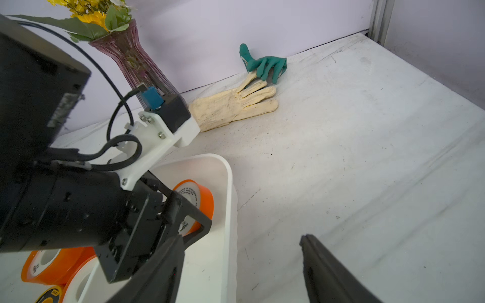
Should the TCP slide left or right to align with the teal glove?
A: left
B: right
B
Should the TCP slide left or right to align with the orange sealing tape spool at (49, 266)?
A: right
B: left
B
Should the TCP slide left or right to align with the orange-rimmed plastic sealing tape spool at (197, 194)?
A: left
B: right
A
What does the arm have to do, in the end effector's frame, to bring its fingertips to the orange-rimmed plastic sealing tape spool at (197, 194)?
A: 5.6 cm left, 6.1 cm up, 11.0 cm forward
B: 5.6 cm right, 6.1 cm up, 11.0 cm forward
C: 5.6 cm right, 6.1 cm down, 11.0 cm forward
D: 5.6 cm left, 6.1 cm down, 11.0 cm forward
D
